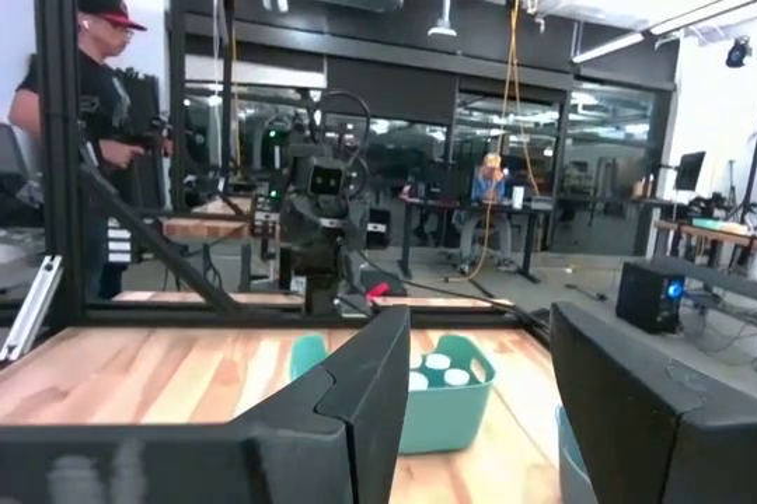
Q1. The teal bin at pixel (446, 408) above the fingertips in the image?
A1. no

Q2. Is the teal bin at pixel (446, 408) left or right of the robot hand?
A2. left

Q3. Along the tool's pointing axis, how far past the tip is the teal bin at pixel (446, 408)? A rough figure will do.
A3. 25 centimeters

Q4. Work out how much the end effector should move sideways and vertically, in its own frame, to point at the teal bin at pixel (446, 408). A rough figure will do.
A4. 1 centimeter to the left; 23 centimeters down

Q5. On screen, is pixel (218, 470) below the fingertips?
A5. yes

